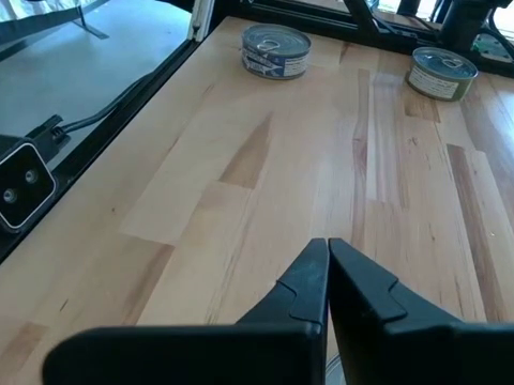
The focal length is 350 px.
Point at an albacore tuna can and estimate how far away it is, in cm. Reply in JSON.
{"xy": [442, 75], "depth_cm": 43.1}
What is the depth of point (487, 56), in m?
0.525
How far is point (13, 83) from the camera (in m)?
1.695
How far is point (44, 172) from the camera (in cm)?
22.9
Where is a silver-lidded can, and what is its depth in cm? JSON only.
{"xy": [275, 46], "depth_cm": 40.9}
